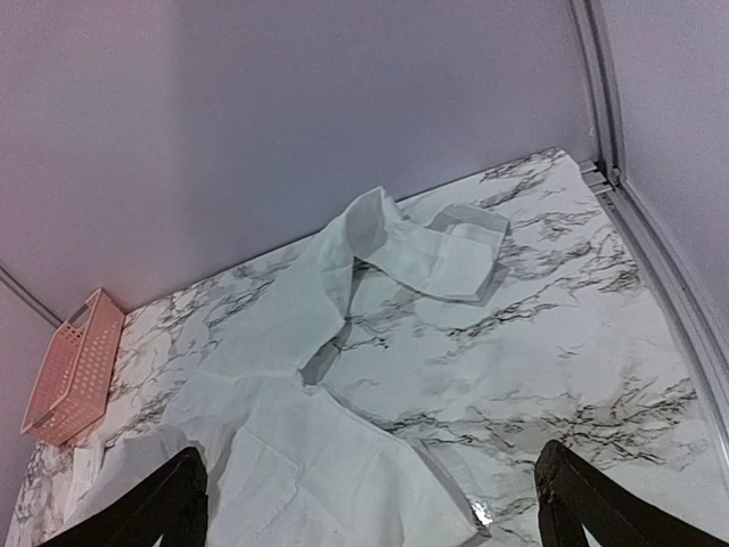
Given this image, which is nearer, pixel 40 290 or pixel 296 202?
pixel 296 202

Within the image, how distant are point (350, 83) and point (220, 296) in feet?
1.218

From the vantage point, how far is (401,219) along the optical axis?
0.422 m

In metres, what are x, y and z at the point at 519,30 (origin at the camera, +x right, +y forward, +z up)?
(0.168, 0.346, 0.264)

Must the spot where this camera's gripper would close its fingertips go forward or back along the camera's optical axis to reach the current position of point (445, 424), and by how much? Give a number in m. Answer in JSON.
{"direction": "forward", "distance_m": 0.194}

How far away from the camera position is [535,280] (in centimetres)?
33.5

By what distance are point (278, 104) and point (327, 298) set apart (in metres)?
0.237

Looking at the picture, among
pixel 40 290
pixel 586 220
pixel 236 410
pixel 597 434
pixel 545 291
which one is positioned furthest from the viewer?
pixel 40 290

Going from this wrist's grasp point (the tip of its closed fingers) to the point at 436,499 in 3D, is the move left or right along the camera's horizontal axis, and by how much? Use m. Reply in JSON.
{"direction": "right", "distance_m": 0.045}

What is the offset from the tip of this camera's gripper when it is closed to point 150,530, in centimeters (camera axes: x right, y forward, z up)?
(-4.8, -3.1, -0.3)

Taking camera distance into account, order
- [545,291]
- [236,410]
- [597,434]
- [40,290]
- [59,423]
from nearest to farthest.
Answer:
1. [597,434]
2. [545,291]
3. [236,410]
4. [59,423]
5. [40,290]

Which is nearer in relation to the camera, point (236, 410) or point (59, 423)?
point (236, 410)

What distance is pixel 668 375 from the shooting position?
21.9 cm

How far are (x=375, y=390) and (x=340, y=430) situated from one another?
0.160ft

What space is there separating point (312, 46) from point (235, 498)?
47.1 centimetres

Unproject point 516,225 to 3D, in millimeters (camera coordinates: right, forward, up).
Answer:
(159, 390, 50)

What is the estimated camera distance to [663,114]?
10.53 inches

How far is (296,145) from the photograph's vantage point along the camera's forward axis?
462 mm

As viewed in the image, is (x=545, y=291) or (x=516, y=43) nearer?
(x=545, y=291)

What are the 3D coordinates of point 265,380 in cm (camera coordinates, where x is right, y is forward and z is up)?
(-10.5, 39.0, -11.4)

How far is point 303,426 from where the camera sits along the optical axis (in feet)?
1.123

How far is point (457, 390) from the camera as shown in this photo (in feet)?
0.993

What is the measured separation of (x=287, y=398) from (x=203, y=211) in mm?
320

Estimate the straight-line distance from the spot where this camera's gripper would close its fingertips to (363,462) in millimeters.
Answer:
206

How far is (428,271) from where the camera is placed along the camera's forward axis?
38.7 cm

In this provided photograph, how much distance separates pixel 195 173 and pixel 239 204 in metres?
0.079

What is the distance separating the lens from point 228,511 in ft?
0.999
